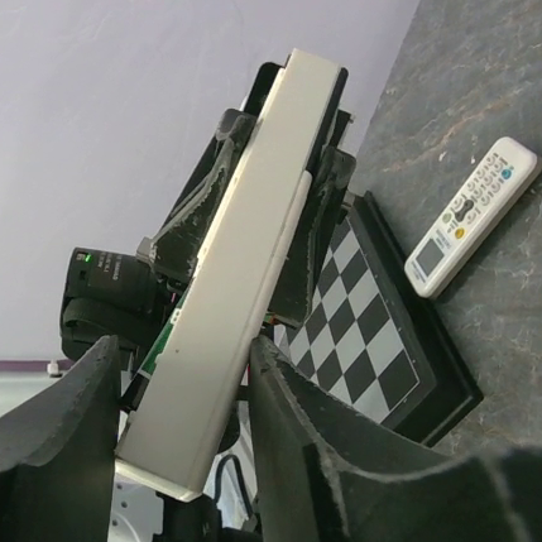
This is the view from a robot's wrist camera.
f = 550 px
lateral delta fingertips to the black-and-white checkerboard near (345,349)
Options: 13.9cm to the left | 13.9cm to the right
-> 13.9cm to the right
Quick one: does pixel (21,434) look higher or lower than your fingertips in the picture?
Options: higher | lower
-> lower
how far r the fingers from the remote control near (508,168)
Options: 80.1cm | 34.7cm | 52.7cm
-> 34.7cm
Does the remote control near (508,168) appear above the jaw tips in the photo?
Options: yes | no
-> yes
